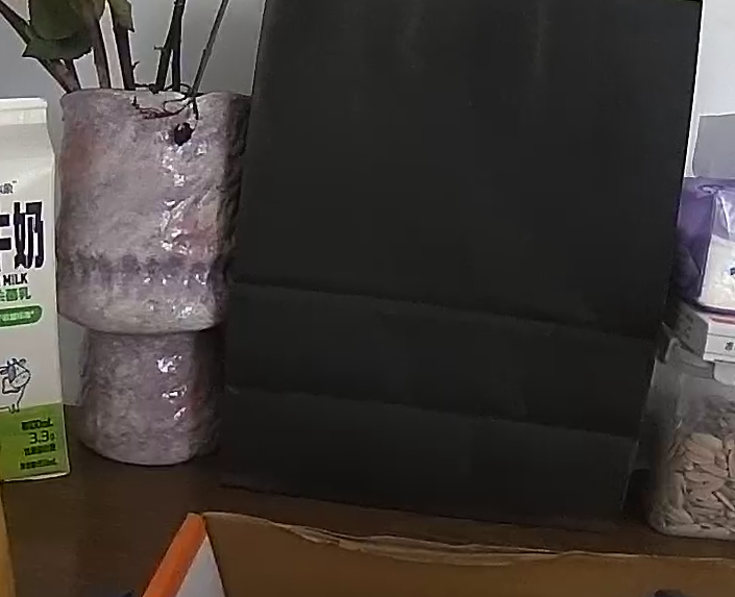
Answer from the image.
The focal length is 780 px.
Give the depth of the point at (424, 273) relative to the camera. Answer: 45.1 centimetres
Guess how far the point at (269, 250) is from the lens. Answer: 46.0 centimetres
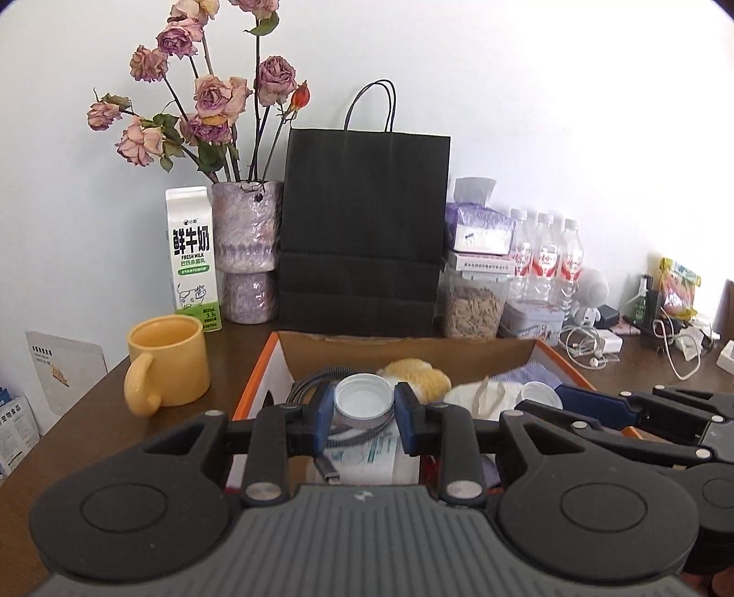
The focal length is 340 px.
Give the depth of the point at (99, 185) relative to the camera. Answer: 58.6 centimetres
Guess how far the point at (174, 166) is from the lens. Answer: 58.0 centimetres
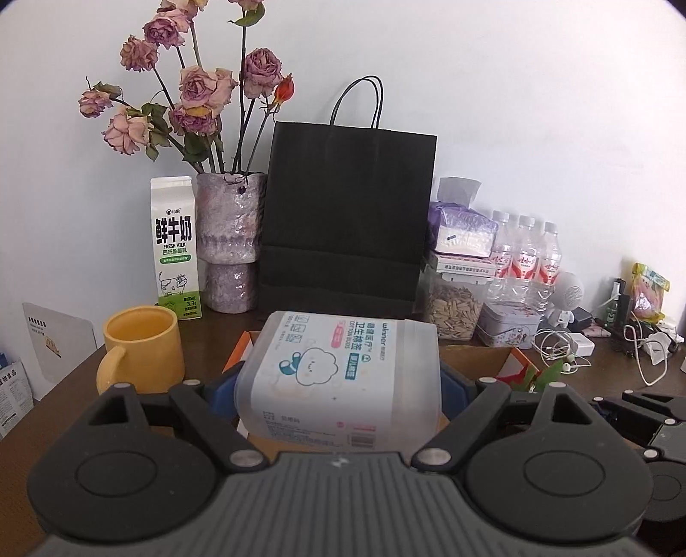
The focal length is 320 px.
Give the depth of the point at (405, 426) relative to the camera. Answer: 10.5 centimetres
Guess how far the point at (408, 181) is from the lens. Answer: 45.2 centimetres
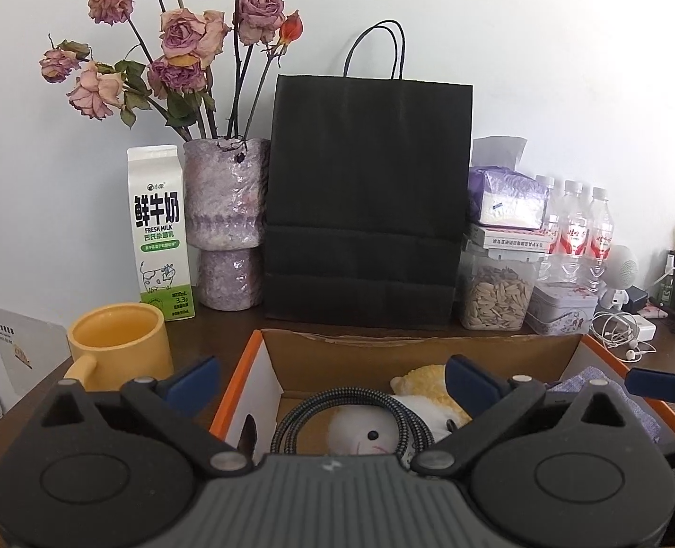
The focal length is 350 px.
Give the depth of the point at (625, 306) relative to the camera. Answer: 51.7 centimetres
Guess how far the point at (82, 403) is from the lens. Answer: 6.8 centimetres
